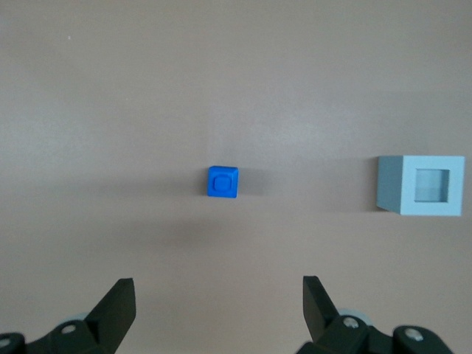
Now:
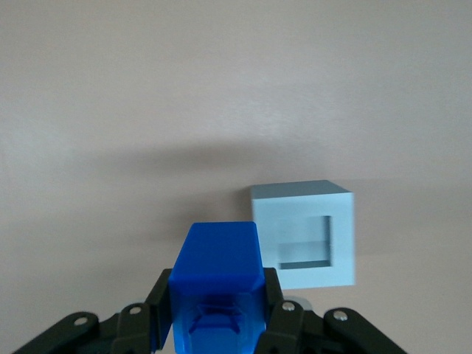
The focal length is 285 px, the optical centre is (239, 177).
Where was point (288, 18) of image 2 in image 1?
[416, 50]
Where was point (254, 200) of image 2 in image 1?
[403, 156]
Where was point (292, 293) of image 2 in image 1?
[398, 235]
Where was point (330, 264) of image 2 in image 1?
[446, 201]
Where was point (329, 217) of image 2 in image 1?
[448, 171]
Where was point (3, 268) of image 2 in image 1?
[198, 199]
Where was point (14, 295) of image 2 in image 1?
[202, 220]
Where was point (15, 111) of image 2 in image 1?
[228, 92]
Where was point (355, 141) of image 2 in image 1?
[451, 132]
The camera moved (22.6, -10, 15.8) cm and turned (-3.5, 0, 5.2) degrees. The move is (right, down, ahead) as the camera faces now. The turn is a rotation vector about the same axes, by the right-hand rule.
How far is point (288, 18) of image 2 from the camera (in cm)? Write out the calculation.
In image 1: (416, 50)
Lens distortion: small
Without the rotation = (416, 50) rotated by (3.5, 0, -5.2) degrees = (408, 12)
Parallax in x = 408 - 288 = 120 px
Pixels from centre = 408 - 239 = 169 px
Depth = (focal length * move right - pixels from centre * move ahead) / parallax = (285 * 22.6 - 169 * 15.8) / 120 = (6441 - 2670.2) / 120 = 3770.8 / 120 = 31.4 cm
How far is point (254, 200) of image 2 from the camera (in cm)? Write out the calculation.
In image 1: (403, 156)
Lens distortion: small
Without the rotation = (403, 156) rotated by (3.5, 0, -5.2) degrees = (401, 123)
Parallax in x = 401 - 254 = 147 px
Pixels from centre = 401 - 239 = 162 px
Depth = (focal length * move right - pixels from centre * move ahead) / parallax = (285 * 22.6 - 162 * 15.8) / 147 = (6441 - 2559.6) / 147 = 3881.4 / 147 = 26.4 cm
